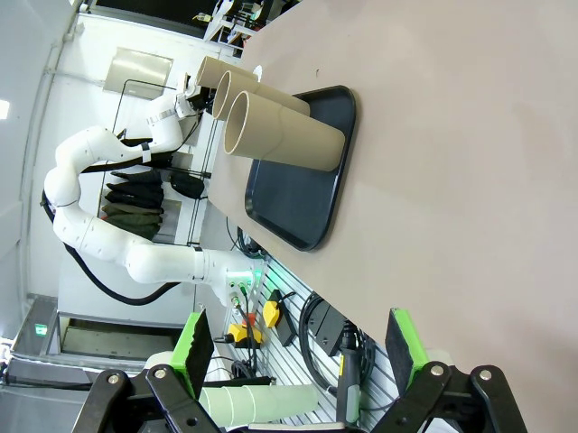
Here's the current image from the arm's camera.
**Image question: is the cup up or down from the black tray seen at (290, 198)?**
up

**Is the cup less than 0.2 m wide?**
yes

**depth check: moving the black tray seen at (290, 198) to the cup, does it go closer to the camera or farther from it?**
closer

